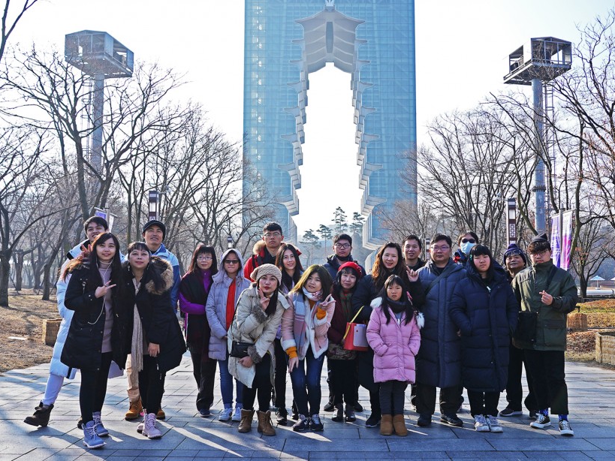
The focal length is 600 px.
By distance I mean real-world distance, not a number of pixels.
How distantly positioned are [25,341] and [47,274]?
16.1 metres

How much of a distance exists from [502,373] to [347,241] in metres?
2.25

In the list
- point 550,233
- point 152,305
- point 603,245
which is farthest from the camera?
point 603,245

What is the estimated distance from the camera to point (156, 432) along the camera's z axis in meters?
4.90

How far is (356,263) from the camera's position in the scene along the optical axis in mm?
5857

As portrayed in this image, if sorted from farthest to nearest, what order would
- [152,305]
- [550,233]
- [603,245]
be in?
[603,245] → [550,233] → [152,305]

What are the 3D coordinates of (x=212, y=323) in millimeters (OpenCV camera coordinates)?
(-863, 855, 5551)

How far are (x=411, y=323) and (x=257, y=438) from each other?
5.23ft

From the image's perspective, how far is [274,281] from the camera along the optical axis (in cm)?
515

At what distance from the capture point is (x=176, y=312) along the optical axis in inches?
241

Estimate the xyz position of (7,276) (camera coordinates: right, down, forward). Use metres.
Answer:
(-10.23, 1.57, 20.88)

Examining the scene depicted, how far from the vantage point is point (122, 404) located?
627 centimetres

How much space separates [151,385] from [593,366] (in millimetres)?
7669

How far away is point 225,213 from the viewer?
35.1m

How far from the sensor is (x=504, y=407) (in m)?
6.17

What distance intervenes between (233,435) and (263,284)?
1.26m

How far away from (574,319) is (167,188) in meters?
19.1

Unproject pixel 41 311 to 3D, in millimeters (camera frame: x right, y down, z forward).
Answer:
(-8591, 2636, 19789)

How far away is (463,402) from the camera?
6.40 m

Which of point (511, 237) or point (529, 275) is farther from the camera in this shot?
point (511, 237)

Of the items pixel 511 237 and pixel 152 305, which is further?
pixel 511 237

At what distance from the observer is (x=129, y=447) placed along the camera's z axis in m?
4.61

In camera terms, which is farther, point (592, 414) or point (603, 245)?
point (603, 245)
